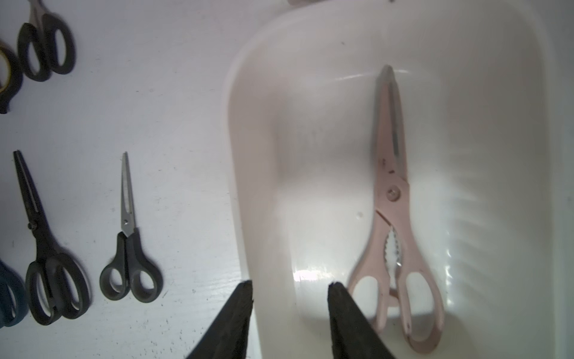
Q1. Operator check: the small black scissors at (46,25) left or right of TCP?
A1. left

Q2. As the gripper's camera sees it, which way, up or down, to aim at the small black scissors at (46,25)?
A2. up

Q3. What depth would a depth sensor at the camera report for the small black scissors at (46,25) (centimetres)?
A3. 19.1

